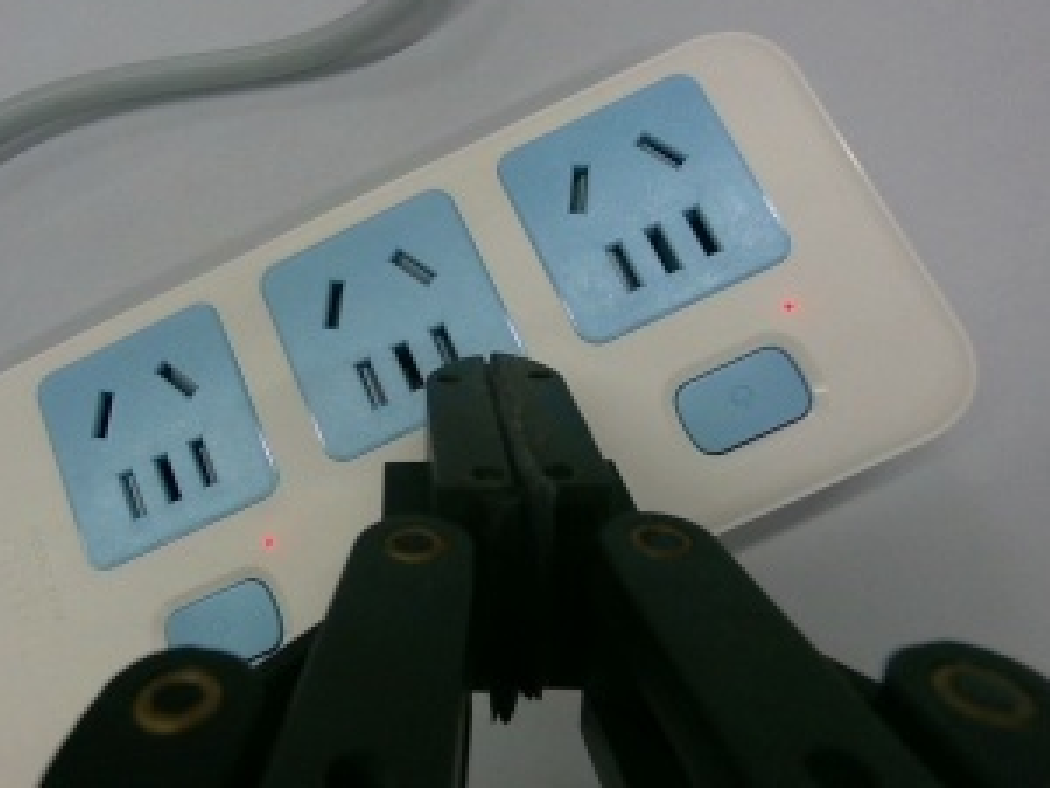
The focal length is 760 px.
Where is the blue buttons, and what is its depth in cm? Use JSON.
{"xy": [740, 401], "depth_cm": 10.8}
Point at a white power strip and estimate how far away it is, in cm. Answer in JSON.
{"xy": [421, 383], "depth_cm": 11.5}
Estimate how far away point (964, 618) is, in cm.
12.4
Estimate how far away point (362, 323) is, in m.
0.118
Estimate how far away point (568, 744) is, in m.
0.126
